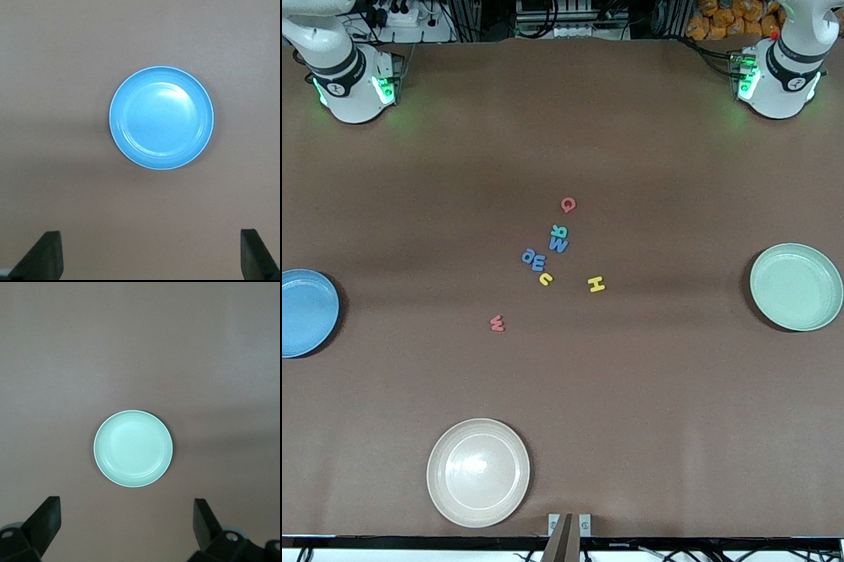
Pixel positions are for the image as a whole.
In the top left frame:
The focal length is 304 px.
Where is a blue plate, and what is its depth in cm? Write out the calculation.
Position in the image: (160, 117)
Opposite edges: (109, 118), (213, 118)
Size in the image = 213 - 109 = 104 px
Actual size ~ 19.7 cm
Distance from the camera = focal length * actual size / size in the image = 304 * 19.7 / 104 = 57.6 cm
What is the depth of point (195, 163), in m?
0.60
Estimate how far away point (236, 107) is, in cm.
59.0
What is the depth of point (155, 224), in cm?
62.2
